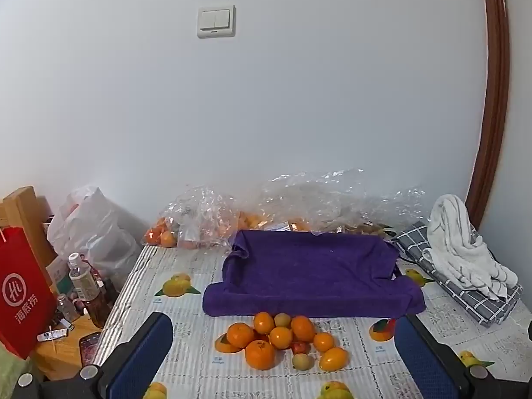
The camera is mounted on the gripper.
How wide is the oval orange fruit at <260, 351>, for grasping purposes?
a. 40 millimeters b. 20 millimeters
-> a
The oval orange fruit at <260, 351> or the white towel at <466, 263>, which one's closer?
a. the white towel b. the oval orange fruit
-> b
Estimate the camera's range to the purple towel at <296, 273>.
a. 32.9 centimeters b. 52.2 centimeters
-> b
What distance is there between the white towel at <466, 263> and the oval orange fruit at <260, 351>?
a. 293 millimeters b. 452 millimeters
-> b
